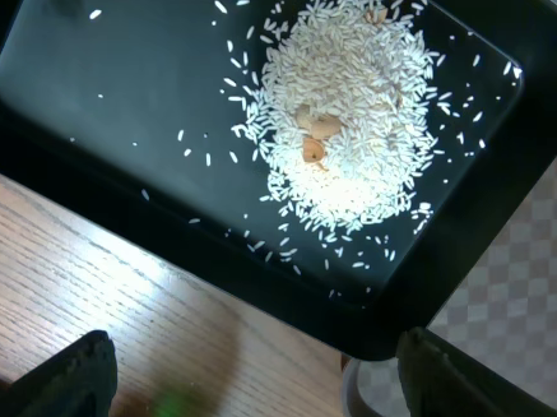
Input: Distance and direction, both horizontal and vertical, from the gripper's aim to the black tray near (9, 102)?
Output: Left: 0.128 meters; up: 0.025 meters
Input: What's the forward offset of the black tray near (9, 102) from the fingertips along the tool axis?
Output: 0.146 meters
